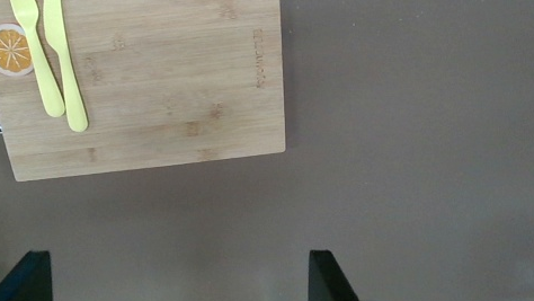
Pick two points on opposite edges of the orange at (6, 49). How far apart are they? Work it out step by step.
Actual span: about 5.5 cm
Edges: (1, 25), (13, 76)
Span in the image = sqrt((13 - 1)^2 + (76 - 25)^2) = 52 px
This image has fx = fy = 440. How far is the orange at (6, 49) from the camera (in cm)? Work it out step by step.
Distance = focal length * actual span / span in the image = 440 * 5.5 / 52 = 46.5 cm
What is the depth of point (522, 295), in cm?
64.6
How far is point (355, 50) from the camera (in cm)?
50.6
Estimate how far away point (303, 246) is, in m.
0.591
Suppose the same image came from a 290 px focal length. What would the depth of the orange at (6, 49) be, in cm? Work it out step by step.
Distance = focal length * actual span / span in the image = 290 * 5.5 / 52 = 30.7 cm
